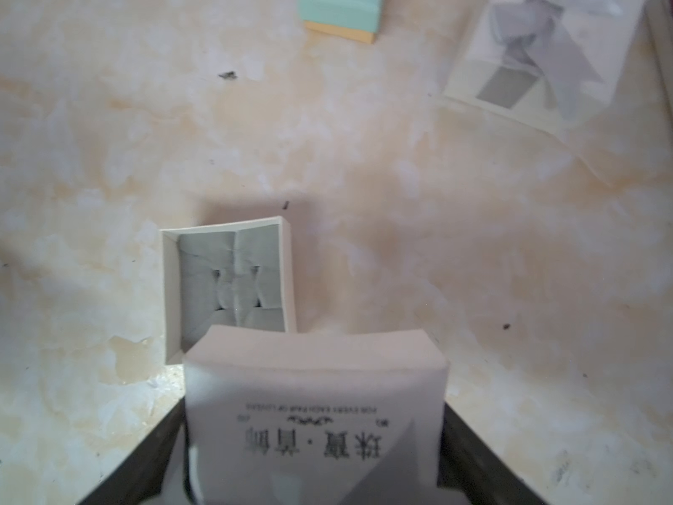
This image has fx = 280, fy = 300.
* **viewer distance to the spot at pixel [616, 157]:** 7.6 inches
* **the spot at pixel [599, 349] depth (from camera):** 7.3 inches
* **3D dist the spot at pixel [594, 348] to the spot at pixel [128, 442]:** 11.7 inches
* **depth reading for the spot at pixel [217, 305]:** 7.2 inches
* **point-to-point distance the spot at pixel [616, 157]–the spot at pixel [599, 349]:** 4.3 inches
